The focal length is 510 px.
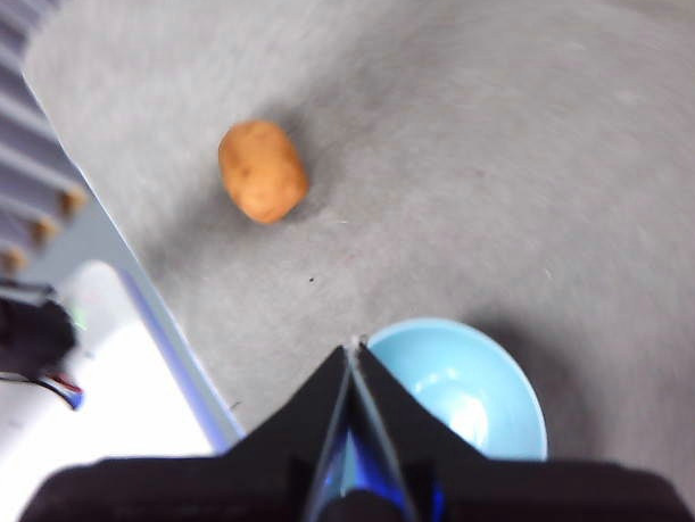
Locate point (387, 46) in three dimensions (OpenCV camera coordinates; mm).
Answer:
(34, -182, 434)

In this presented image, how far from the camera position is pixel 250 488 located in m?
0.054

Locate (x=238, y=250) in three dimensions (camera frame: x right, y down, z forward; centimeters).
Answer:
(-9.2, -0.9, 43.2)

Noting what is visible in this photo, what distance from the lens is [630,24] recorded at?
13.97 inches

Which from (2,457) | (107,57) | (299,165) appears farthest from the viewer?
(107,57)

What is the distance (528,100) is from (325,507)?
1.180ft

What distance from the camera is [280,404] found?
0.376 metres

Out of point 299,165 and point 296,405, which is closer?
point 296,405

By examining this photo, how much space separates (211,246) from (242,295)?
0.059 metres

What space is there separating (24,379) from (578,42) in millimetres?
524

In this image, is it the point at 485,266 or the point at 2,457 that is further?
the point at 2,457

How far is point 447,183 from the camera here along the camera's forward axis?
0.376 metres

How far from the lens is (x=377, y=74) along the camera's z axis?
43.0 centimetres

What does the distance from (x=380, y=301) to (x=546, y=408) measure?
0.420ft

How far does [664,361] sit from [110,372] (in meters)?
0.414

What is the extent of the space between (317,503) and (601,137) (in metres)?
0.336

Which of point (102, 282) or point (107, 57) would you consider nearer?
point (102, 282)

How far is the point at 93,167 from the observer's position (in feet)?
1.741

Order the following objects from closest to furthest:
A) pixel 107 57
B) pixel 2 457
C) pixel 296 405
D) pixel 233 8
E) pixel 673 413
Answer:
pixel 296 405, pixel 673 413, pixel 2 457, pixel 233 8, pixel 107 57

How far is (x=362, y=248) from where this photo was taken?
0.388m

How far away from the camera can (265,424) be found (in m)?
0.090

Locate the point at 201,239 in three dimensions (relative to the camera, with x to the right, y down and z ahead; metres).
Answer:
(-0.127, -0.019, 0.451)

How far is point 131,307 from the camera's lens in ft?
1.502
